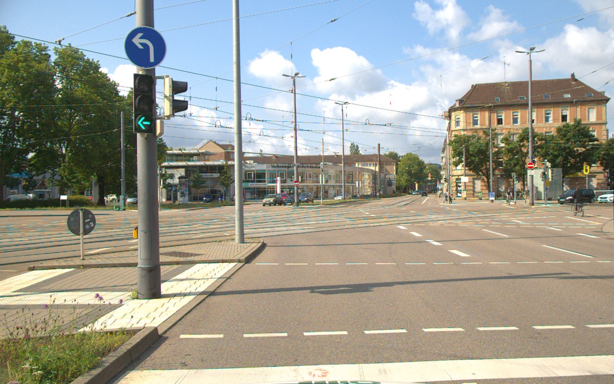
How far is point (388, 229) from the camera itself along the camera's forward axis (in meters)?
21.7

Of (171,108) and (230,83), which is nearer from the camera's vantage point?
(171,108)

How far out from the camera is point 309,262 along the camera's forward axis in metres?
12.0

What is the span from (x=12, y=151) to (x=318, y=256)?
57052mm

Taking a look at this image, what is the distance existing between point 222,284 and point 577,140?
8143cm

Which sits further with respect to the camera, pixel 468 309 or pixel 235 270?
pixel 235 270

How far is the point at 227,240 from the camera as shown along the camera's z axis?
16.0 m

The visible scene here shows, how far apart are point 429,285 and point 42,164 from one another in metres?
63.3

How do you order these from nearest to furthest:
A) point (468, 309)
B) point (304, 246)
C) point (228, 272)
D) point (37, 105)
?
point (468, 309) → point (228, 272) → point (304, 246) → point (37, 105)

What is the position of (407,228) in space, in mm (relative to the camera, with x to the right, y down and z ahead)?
(4162, 1612, 22400)

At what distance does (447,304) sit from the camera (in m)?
7.46

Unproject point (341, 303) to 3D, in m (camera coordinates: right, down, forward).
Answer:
(0.42, 1.58, 7.46)

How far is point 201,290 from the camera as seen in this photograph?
27.3 ft

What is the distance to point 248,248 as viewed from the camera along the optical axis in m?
13.7

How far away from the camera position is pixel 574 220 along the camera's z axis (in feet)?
90.7

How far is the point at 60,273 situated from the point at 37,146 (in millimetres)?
55872

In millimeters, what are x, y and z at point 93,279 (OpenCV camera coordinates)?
(-4125, 1630, 9753)

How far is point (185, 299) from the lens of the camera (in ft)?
24.7

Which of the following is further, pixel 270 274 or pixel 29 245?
pixel 29 245

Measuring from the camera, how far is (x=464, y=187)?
252 ft

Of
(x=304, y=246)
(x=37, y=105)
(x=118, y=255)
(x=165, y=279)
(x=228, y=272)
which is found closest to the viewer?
(x=165, y=279)

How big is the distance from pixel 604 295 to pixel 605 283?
4.01 ft

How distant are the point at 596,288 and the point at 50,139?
6289cm
